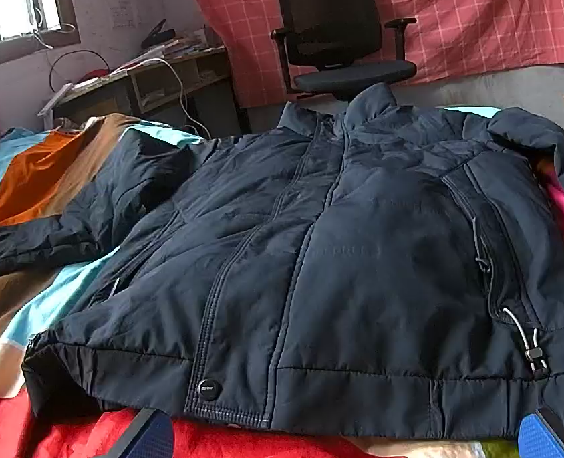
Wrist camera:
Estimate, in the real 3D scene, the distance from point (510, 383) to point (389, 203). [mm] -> About 186 millimetres, straight-line.
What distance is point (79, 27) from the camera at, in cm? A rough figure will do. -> It's about 136 centimetres away.
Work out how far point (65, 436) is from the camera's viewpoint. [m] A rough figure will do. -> I'd estimate 0.26 metres.
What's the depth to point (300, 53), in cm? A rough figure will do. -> 177 centimetres, roughly.
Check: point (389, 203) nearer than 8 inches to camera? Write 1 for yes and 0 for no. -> 0
